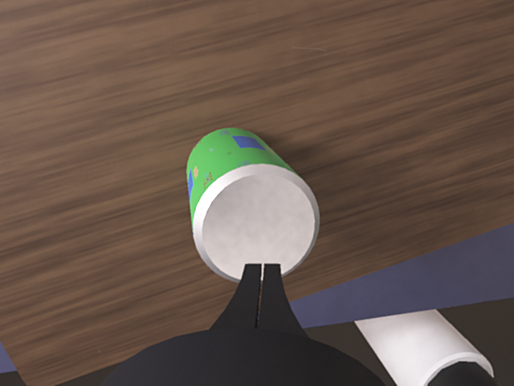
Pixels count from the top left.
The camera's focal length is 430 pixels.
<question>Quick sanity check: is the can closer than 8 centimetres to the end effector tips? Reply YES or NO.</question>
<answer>YES</answer>
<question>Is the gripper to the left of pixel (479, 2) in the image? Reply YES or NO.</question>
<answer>YES</answer>
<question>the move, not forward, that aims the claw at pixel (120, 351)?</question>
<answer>Shift it 12.7 centimetres to the left and 16.5 centimetres down.</answer>
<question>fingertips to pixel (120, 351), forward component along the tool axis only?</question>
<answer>12.0 centimetres ahead.</answer>
